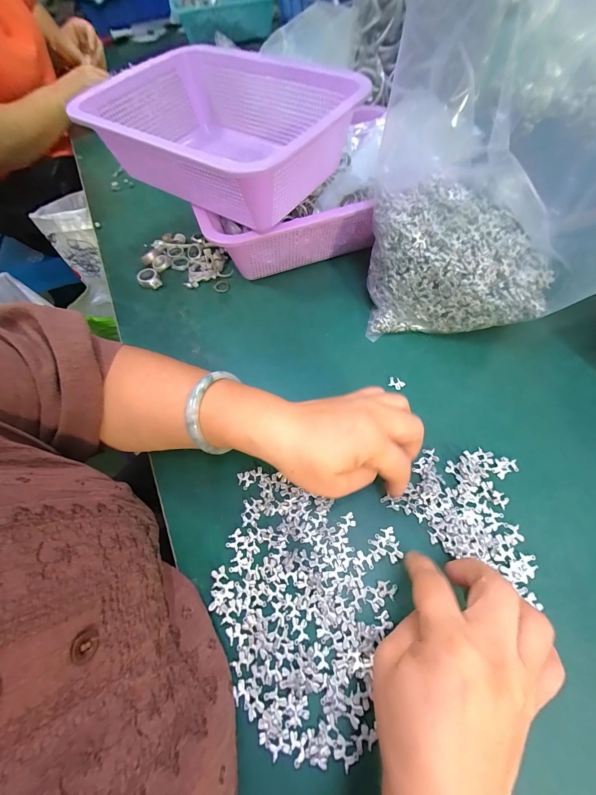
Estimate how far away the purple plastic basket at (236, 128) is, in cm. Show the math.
Edge pixels: (91, 88), (319, 186)
Physical size ~ 26.7 cm
Apparent size = sqrt((319 - 91)**2 + (186 - 88)**2) = 248 px
Focal length ~ 300 px
Distance = focal length * physical size / apparent size = 300 * 26.7 / 248 = 32.3 cm
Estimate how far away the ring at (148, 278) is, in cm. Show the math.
Edge pixels: (136, 279), (161, 279)
Physical size ~ 3.2 cm
Apparent size = 161 - 136 = 25 px
Distance = focal length * physical size / apparent size = 300 * 3.2 / 25 = 38.4 cm
